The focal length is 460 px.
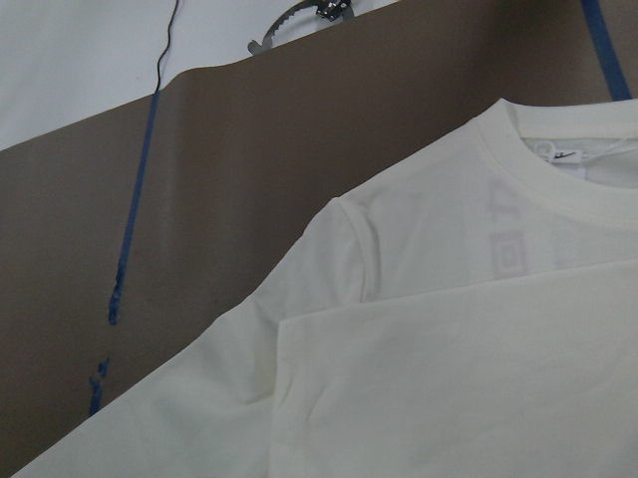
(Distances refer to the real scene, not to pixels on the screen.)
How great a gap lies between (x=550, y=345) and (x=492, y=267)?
0.177 feet

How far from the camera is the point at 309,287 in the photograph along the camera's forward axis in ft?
1.065

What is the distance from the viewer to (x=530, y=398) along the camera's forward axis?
0.790 feet

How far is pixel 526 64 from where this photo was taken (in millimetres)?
324

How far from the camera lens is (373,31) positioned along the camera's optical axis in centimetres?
40.1

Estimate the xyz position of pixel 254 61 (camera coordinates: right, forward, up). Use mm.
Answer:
(-64, 453, 173)

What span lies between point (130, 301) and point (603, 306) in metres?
0.345

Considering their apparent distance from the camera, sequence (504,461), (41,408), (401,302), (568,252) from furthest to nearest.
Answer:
(41,408), (401,302), (568,252), (504,461)

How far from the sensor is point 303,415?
11.41 inches

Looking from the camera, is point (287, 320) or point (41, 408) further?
point (41, 408)

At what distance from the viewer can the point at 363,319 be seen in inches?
11.76

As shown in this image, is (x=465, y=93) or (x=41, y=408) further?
(x=41, y=408)

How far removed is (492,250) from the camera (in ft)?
0.925

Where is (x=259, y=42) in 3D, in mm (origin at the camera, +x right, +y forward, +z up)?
(-83, 629, 267)

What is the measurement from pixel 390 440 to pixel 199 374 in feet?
0.479

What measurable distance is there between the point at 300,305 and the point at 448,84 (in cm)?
19.8

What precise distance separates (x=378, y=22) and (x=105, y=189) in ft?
1.017

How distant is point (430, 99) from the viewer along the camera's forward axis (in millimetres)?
347

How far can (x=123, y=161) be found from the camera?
47.5 cm

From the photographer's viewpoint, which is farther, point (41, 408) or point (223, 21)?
point (223, 21)

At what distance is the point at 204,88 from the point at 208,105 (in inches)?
0.98

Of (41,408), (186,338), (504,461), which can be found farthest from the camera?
(41,408)

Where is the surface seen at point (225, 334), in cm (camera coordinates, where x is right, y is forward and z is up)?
(-6.9, 33.6, -7.1)
